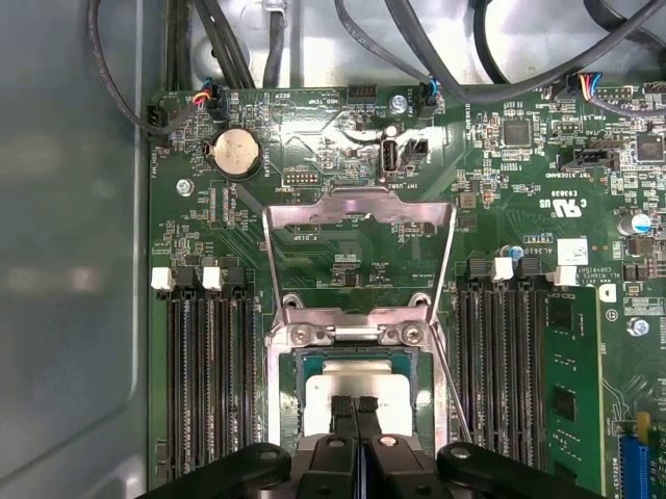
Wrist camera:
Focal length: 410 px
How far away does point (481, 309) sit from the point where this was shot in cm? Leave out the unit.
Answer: 17
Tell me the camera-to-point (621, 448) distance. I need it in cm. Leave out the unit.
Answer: 17
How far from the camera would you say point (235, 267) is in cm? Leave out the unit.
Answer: 17
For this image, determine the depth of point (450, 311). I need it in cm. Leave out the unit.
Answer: 18
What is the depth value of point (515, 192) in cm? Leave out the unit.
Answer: 18
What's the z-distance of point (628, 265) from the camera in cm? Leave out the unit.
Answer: 18
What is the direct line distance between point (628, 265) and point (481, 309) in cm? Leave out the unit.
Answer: 7
